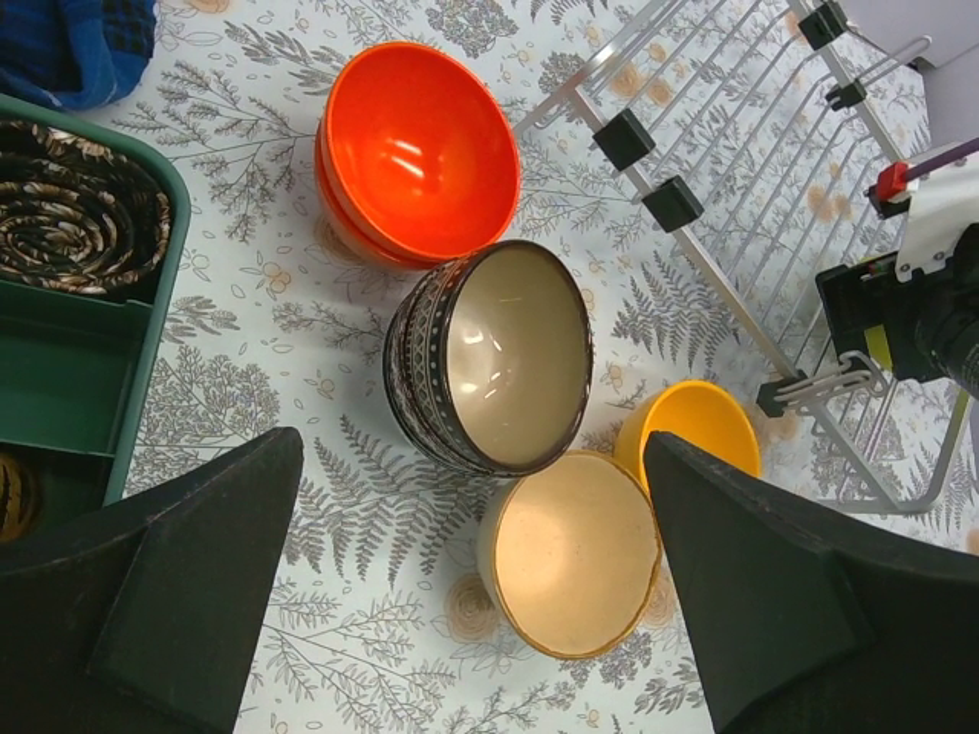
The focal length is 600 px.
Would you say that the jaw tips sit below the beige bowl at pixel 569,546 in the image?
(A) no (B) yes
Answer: (A)
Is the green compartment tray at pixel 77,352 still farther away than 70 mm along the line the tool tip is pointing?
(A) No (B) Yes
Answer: (B)
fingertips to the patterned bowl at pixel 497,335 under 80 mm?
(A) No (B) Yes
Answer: (A)
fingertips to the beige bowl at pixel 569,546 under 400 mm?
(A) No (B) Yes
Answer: (B)
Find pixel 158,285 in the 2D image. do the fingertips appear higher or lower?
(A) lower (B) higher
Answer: (A)
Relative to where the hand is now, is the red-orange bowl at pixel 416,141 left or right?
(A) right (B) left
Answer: (B)
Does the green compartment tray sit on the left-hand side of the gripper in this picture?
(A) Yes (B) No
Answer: (A)
